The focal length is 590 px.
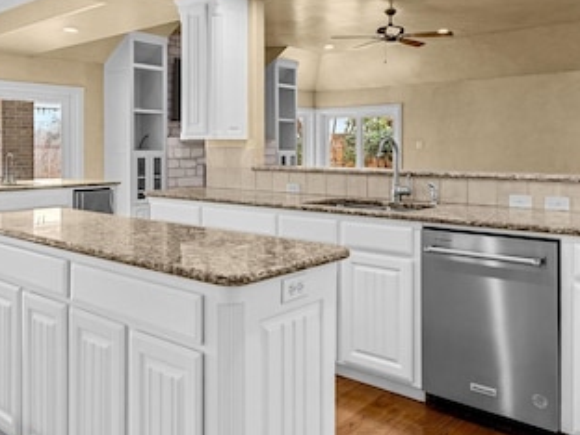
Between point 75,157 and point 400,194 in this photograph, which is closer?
point 400,194

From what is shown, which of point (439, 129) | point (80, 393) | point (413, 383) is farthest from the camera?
point (439, 129)

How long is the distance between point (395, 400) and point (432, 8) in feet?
14.2

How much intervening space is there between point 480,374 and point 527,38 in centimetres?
568

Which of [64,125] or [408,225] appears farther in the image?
[64,125]

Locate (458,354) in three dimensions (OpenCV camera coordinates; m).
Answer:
(0.76, 0.61, 2.77)

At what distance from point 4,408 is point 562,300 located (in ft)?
7.46

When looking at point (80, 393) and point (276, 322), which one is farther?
point (80, 393)

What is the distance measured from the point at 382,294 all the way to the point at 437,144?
644 cm

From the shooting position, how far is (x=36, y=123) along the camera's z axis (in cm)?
719

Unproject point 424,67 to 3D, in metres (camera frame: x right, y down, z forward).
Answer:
(1.96, -2.20, 8.50)

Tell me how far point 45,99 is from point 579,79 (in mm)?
6861

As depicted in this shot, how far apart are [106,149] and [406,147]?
4.60 m

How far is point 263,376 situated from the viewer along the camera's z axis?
1.63 metres

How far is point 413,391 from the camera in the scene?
3033 millimetres

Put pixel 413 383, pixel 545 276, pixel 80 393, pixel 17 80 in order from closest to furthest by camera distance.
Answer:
pixel 80 393 → pixel 545 276 → pixel 413 383 → pixel 17 80

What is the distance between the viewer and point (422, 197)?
3.53 metres

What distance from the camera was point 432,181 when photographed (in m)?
3.47

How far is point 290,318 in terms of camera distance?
172 centimetres

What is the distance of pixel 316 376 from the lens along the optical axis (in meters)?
1.82

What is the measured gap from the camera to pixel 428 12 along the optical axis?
6124 millimetres

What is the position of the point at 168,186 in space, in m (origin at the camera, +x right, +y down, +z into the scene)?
(-1.54, -0.40, 7.39)

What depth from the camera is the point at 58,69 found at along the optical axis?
23.4 ft
